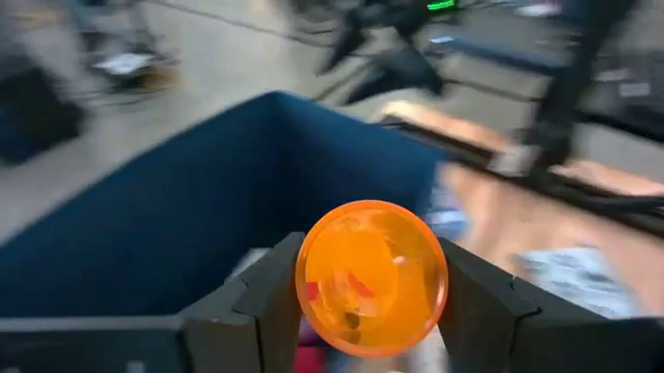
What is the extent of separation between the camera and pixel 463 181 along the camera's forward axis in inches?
28.21

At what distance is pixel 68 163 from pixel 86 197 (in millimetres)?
2241

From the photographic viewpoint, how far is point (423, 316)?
0.08m

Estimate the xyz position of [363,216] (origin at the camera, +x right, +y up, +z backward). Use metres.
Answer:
(0.007, -0.007, -0.087)

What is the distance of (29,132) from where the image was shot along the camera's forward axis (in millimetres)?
2030

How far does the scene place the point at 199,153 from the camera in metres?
0.42

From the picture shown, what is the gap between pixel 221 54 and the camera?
10.412ft

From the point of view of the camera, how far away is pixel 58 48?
2.92m

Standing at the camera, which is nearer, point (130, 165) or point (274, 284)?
point (274, 284)

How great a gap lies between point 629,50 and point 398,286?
1.30 meters

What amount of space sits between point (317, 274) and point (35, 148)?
9.045ft

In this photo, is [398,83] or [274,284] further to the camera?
[398,83]

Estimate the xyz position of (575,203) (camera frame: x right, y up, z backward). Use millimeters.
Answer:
(477, -28, -660)

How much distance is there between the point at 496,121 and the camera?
7.978 ft

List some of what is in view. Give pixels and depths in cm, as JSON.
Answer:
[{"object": "orange vial", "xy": [371, 276], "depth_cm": 8.4}]

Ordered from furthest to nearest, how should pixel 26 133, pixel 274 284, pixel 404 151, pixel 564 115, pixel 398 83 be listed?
1. pixel 26 133
2. pixel 564 115
3. pixel 404 151
4. pixel 398 83
5. pixel 274 284

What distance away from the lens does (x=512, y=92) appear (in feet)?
9.01

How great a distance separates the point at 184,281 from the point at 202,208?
10.4 centimetres
